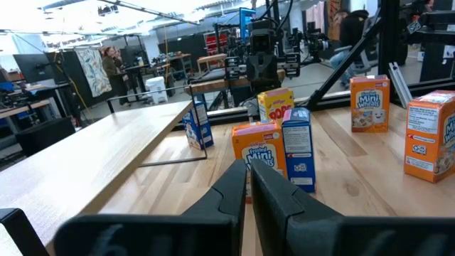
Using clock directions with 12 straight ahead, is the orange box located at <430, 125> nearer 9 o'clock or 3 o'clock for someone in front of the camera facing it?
9 o'clock.

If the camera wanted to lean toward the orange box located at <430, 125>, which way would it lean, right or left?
Right.

